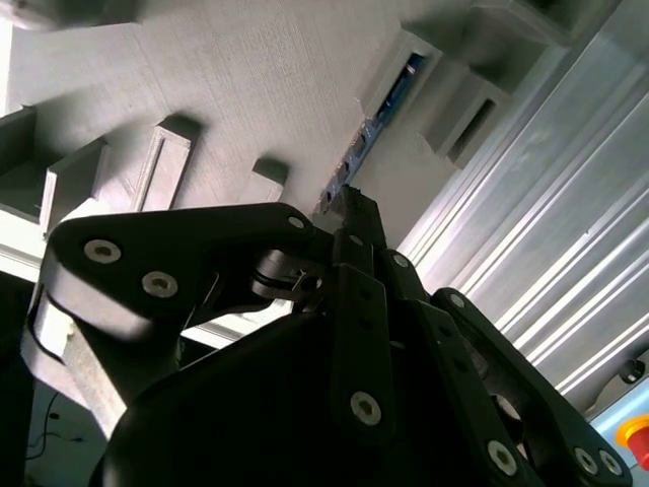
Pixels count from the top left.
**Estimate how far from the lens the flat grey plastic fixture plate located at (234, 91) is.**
0.182 metres

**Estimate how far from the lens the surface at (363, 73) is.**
0.177 metres

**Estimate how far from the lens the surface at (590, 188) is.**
0.208 metres

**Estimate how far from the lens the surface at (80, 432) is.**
1.563 metres

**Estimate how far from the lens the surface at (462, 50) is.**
0.172 metres

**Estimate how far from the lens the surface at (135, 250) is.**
0.080 metres

